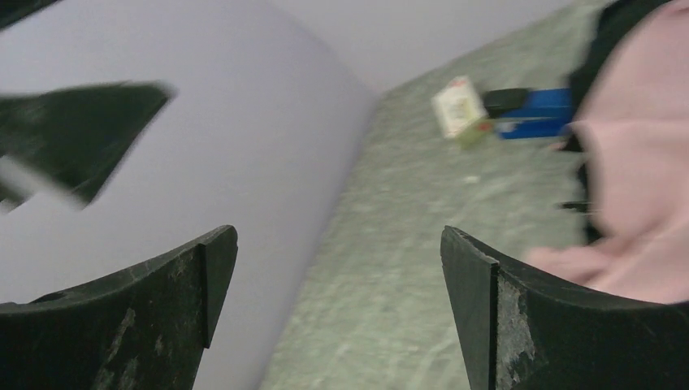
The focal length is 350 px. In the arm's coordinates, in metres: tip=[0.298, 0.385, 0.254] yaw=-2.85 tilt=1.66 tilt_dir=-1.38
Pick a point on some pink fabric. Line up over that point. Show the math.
Pink fabric: pixel (630, 126)
Going straight down, the gripper lands at: (589, 381)
Error right in the image ≈ 0.115 m
Error up in the image ≈ 0.066 m
Image right, in the arm's axes = (cos(yaw), sin(yaw)) = (cos(-2.85), sin(-2.85)) = (-0.958, -0.287)
Image up, in the arm's axes = (-sin(yaw), cos(yaw)) = (0.287, -0.958)
Move = error right · image right + error up · image up = 0.115 · (-0.958, -0.287) + 0.066 · (0.287, -0.958) = (-0.091, -0.096) m
New position = tip + move = (0.298, 0.385) + (-0.091, -0.096) = (0.207, 0.289) m
Length of the move = √((-0.091)² + (-0.096)²) = 0.132 m
Lined up before moving (within 0.02 m)? 0.132 ≥ 0.02, so no
